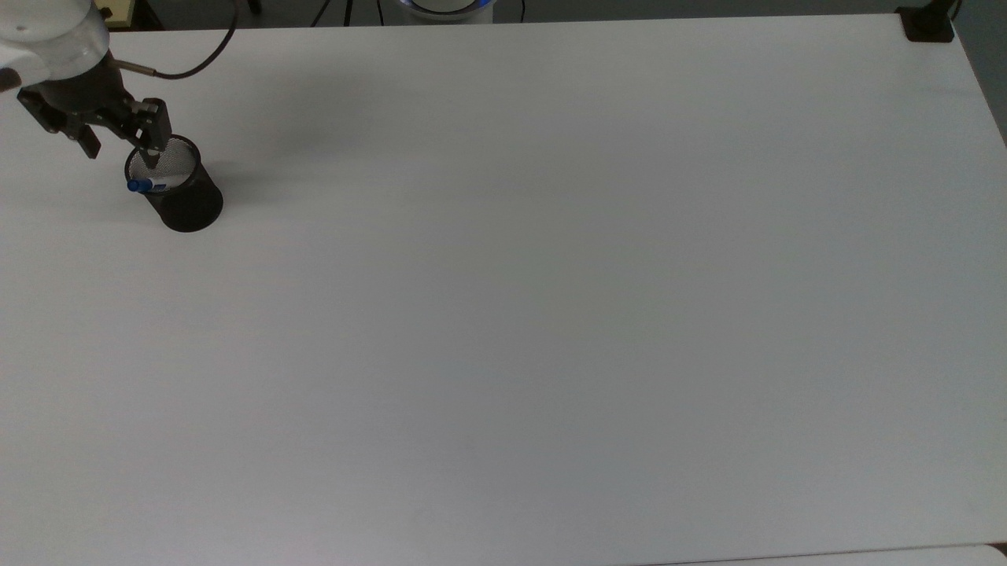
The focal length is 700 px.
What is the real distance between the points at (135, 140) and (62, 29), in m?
0.17
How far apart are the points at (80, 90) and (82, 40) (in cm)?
6.1
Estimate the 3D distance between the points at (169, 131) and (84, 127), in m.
0.10
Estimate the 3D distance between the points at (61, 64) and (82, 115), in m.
0.12
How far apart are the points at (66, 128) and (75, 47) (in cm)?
17.0
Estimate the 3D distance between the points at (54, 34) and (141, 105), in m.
0.13
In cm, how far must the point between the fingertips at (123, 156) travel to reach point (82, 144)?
4.4
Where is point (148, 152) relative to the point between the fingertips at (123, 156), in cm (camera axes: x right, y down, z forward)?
4.0, 0.1, -2.5
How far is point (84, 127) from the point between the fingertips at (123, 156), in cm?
4.9
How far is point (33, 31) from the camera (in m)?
0.58
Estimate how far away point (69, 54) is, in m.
0.61
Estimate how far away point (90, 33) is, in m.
0.62
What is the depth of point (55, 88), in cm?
64.6
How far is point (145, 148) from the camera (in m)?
0.76
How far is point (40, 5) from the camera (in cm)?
56.4
